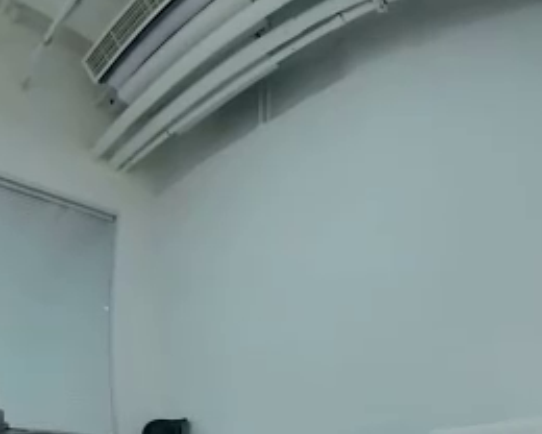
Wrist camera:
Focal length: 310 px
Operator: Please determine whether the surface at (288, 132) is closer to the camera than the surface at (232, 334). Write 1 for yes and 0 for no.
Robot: 0
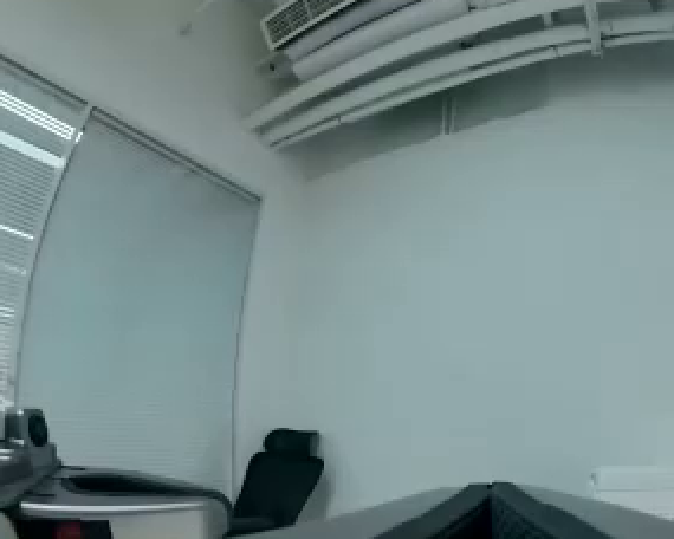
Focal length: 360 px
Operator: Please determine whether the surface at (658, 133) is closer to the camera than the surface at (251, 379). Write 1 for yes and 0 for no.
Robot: 1
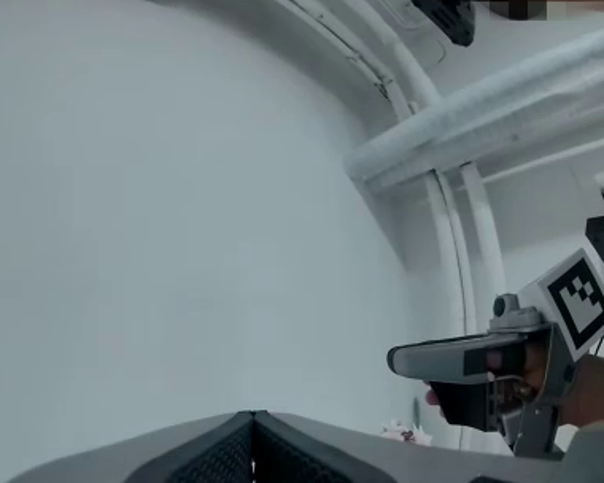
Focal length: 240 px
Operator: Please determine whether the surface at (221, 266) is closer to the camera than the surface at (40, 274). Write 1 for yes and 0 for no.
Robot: 0
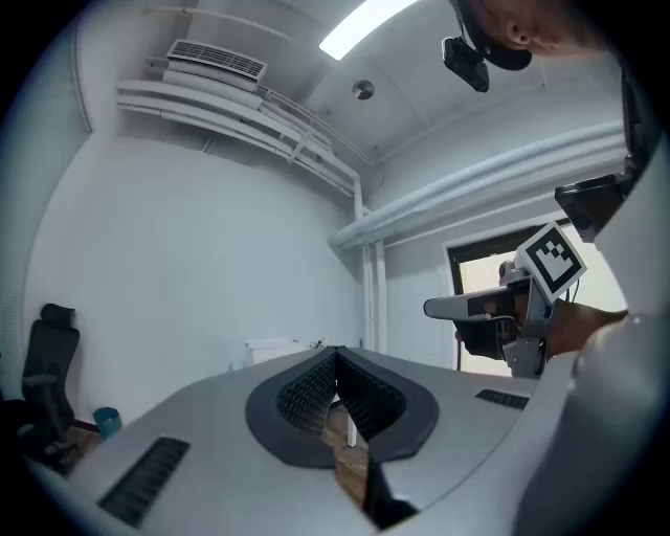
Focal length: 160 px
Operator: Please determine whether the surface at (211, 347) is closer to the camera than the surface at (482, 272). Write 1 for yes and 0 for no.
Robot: 1
